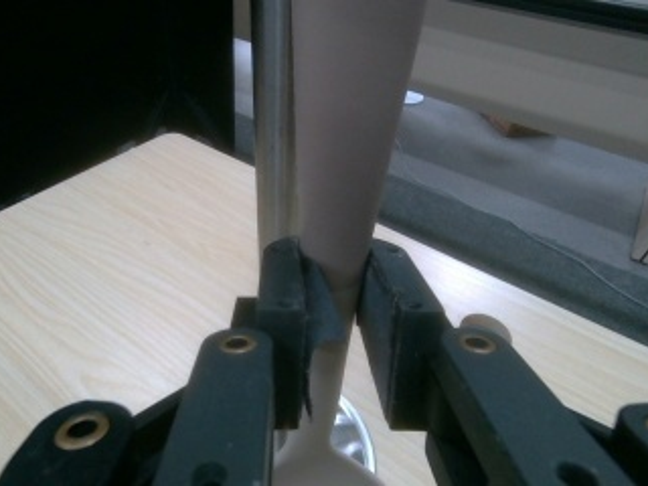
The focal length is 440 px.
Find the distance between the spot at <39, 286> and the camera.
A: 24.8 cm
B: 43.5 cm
B: 43.5 cm
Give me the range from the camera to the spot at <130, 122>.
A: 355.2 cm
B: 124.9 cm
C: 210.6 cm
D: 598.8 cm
B: 124.9 cm
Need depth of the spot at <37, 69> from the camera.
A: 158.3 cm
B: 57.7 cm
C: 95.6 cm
C: 95.6 cm
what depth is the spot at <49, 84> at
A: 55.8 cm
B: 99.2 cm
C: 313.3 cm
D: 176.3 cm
B: 99.2 cm
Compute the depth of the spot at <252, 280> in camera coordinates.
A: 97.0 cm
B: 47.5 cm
B: 47.5 cm
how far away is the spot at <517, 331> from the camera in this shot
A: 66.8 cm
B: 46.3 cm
B: 46.3 cm
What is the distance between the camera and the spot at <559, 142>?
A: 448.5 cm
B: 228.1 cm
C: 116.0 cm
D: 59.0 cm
B: 228.1 cm
